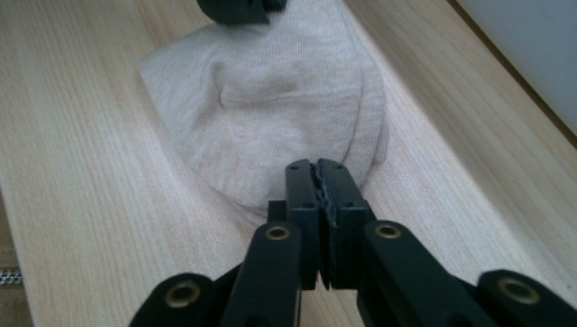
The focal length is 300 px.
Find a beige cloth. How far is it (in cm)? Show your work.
Location: (267, 94)
Opposite edges: (173, 139), (378, 75)
Apparent span = √((378 − 173)² + (139 − 75)²) = 215 px
True span ≈ 6.9 cm
Depth = focal length × true span / apparent span = 300 × 6.9 / 215 = 9.6 cm
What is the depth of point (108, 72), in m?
0.138
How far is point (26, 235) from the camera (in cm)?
11.8
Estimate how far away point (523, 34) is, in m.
0.118
